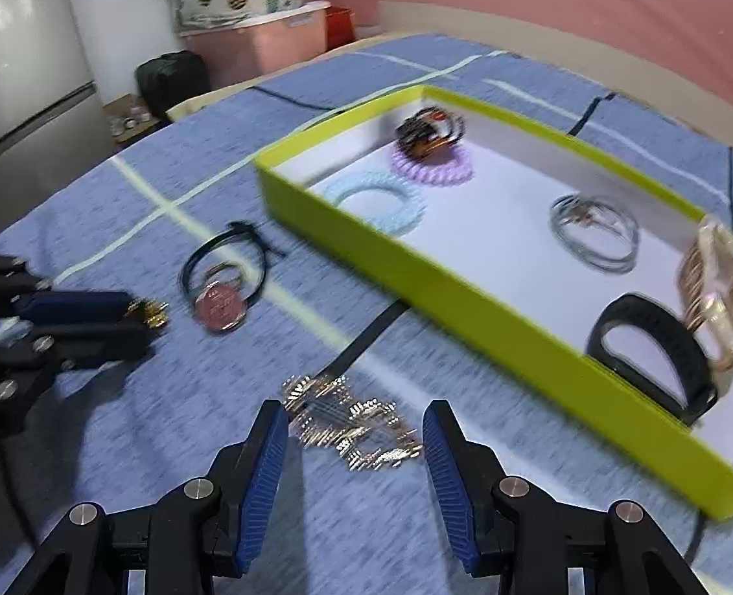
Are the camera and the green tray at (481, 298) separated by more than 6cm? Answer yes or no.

yes

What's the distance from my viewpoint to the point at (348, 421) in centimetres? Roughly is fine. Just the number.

13

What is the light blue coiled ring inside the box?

A spiral hair tie

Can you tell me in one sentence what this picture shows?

Robot grippers are positioned over a blue patterned cloth with bits of jewelry on it, next to a shallow white box with a yellow-green rim that holds more accessories.

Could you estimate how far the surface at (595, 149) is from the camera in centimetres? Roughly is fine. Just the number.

20

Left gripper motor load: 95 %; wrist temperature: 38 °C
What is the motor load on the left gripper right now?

95 %

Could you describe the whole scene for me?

A gripper with blue-lined fingers reaches toward a shiny gold-toned piece on a blue cloth with light and dark lines, while another gripper comes in from the left near a small gold item. A shallow box with yellow-green sides holds coiled hair ties, a black wristband and other accessories. Behind it are a pink and cream wall, a dark bag and some containers.

